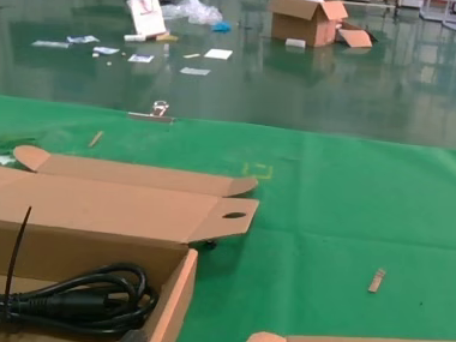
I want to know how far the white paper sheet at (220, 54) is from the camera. 377cm.
